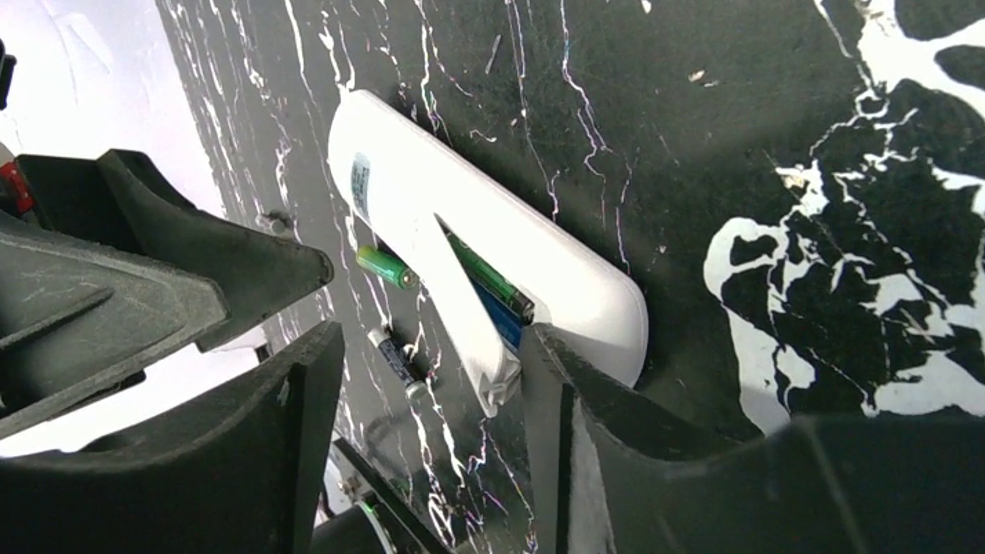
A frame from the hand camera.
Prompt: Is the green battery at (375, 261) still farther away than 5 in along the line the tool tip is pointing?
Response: no

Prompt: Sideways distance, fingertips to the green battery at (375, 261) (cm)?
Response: 3 cm left

